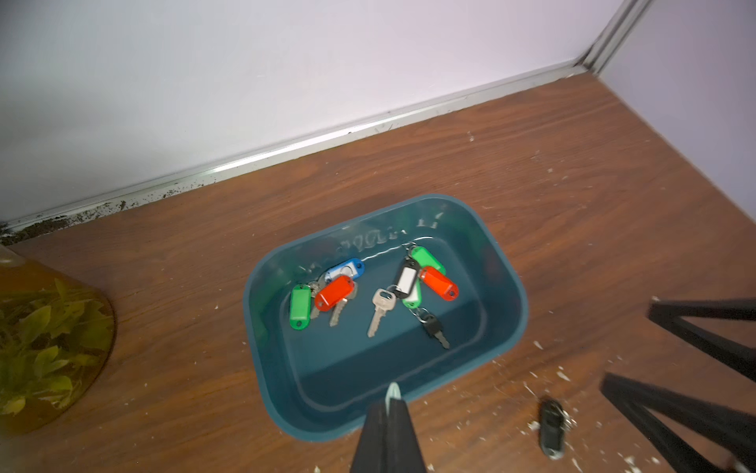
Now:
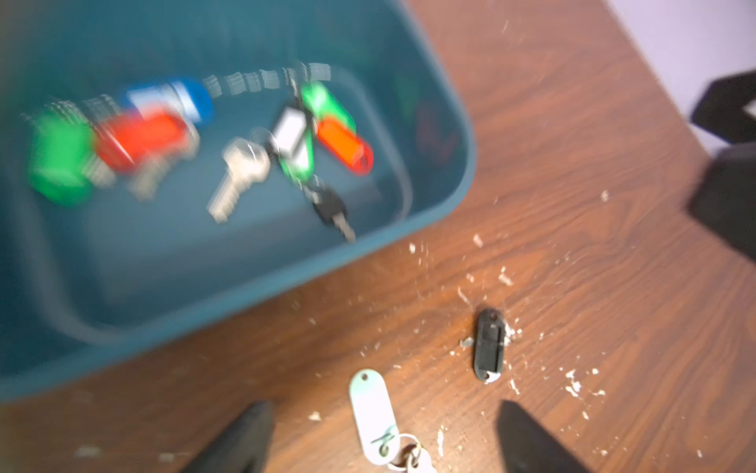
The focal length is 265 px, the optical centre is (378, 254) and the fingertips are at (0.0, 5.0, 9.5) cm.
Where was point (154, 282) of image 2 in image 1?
[341, 374]
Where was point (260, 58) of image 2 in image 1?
[389, 239]
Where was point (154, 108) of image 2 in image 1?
[339, 278]
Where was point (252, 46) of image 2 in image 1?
[386, 237]
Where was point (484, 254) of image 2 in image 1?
[544, 355]
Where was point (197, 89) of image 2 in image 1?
[358, 263]
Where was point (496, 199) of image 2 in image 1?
[551, 311]
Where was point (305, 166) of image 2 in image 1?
[416, 300]
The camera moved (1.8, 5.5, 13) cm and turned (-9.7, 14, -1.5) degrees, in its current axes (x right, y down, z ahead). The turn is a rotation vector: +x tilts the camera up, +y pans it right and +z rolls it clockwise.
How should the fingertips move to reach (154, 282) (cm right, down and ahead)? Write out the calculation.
In image 1: (341, 374)
Lens distortion: small
With the camera's turn undone = (341, 374) rotated by (9.7, -14, 1.5) degrees = (273, 327)
Parallax in x = 273 − 154 = 119 px
Pixels from centre = 273 − 378 = -105 px
Depth = (focal length × move right − pixels from centre × move ahead) ÷ parallax = (265 × 1.8 − (-105) × 13) ÷ 119 = (477 − (-1365)) ÷ 119 = 1842 ÷ 119 = 15.5 cm
Right of the camera = (x − centre x) × depth ÷ focal length = (154 − 378) × 15.5 ÷ 265 = -13.1 cm
Down from the camera = (y − centre y) × depth ÷ focal length = (282 − 254) × 15.5 ÷ 265 = 1.6 cm
From the fingertips = (right, down, depth) − fingertips = (-13.1, 1.6, 15.5) − (0.0, 5.0, 9.5) = (-13.1, -3.4, 6.0) cm
Between the fingers? no
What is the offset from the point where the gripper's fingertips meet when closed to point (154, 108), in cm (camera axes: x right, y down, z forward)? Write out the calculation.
In image 1: (339, 278)
Lens distortion: small, but non-square pixels can throw off triangulation
Estimated depth ≈ 16.3 cm
Right of the camera ≈ -13.8 cm
Down from the camera ≈ -8.5 cm
From the fingertips = (right, down, depth) − fingertips = (-13.8, -8.5, 16.3) − (0.0, 5.0, 9.5) = (-13.8, -13.5, 6.8) cm
Between the fingers? no
